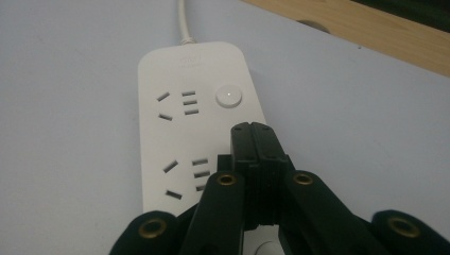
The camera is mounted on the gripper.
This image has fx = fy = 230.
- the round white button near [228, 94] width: 1.4 centimeters
